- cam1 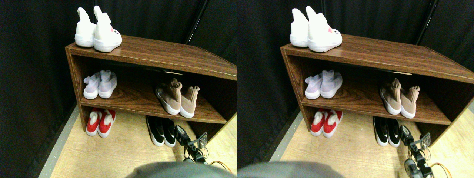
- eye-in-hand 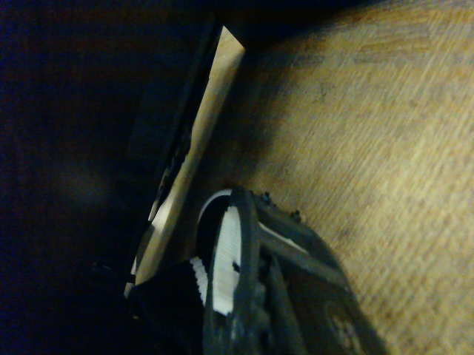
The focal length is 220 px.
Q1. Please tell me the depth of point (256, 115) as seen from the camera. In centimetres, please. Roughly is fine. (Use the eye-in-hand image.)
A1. 18 centimeters.

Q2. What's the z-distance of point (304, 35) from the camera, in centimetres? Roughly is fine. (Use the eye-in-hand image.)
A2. 15 centimeters.

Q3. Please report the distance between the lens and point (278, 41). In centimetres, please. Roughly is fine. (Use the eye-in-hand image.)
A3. 19 centimeters.

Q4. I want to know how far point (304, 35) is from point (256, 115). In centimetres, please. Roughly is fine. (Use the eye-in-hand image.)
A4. 7 centimeters.

